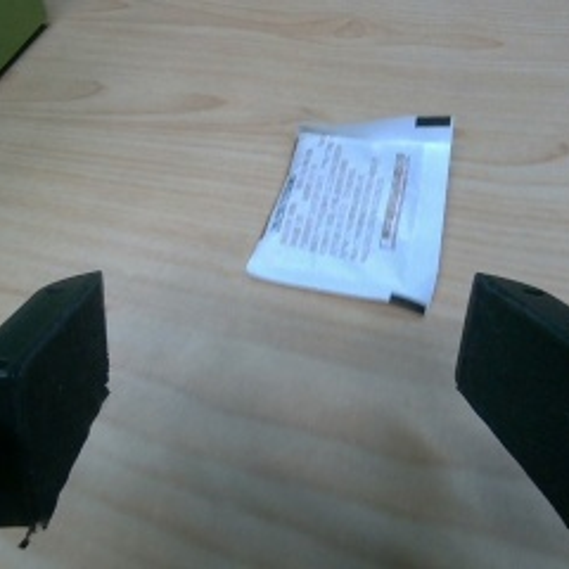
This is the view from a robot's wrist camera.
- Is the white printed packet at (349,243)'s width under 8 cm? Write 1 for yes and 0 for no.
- 1
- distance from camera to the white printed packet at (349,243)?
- I'd estimate 14.3 cm.
